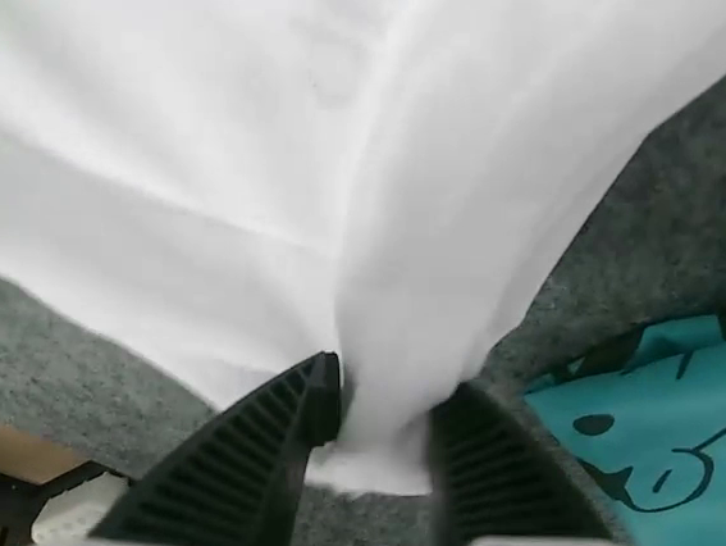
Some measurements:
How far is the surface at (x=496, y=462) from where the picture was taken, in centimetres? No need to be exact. 10 cm
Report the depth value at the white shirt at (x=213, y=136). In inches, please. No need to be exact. 6 in
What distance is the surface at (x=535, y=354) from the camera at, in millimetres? 169 mm
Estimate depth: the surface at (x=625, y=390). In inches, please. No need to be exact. 6 in
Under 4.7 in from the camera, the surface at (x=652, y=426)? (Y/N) N
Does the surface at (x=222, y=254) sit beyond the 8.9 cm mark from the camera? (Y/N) Y
